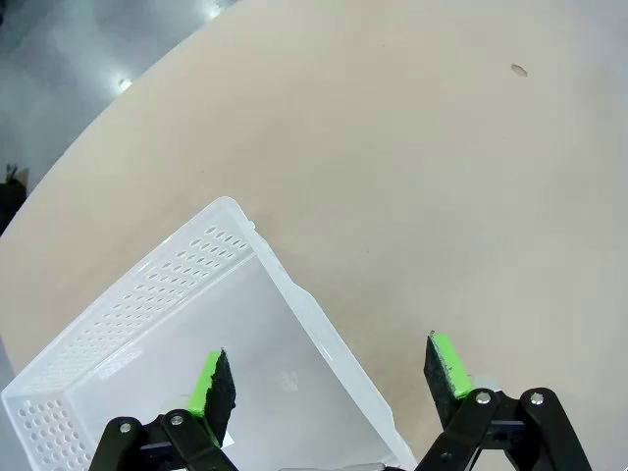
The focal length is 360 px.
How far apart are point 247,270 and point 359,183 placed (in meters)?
0.101

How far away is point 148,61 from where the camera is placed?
1.284 metres

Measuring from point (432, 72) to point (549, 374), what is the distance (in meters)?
0.266

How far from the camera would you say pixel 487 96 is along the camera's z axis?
260 millimetres

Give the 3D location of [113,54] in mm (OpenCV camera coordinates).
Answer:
(-891, -870, 1311)

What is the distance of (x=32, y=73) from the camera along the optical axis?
1.349 metres

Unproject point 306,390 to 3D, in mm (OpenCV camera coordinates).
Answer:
(0, 100, 229)

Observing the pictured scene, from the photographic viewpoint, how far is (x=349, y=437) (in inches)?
8.73

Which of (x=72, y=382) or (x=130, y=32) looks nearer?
(x=72, y=382)

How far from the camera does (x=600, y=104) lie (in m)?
0.254

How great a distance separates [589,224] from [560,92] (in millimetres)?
130

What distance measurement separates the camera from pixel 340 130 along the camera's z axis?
0.261m

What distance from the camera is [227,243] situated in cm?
21.2

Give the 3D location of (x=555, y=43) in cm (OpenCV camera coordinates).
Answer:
(26.4, -21.1, 26.7)

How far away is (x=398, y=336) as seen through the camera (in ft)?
0.771

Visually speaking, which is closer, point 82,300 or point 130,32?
point 82,300

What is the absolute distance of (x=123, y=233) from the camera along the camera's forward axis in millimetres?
258

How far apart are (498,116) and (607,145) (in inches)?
5.23

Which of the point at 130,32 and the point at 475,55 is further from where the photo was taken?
the point at 130,32

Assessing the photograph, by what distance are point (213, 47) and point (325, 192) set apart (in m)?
0.172

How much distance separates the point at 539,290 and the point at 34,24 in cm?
263.2
